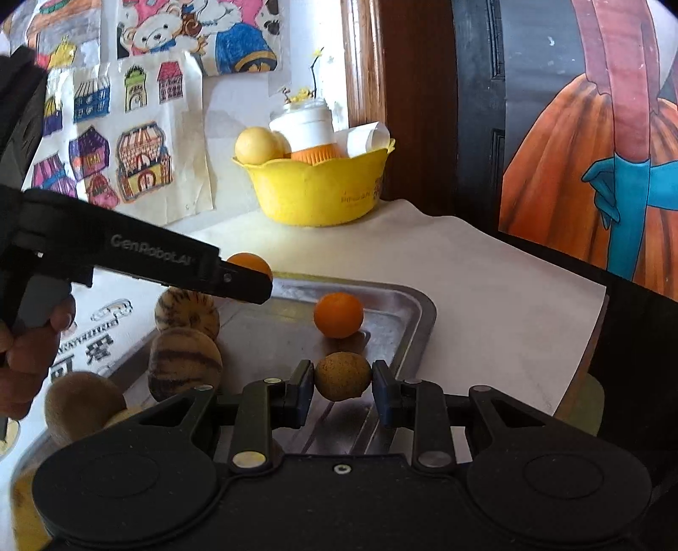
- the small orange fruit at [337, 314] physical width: 1.3 inches
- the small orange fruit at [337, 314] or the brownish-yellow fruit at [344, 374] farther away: the small orange fruit
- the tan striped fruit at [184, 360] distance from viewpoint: 6.2 inches
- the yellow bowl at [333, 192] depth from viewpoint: 13.8 inches
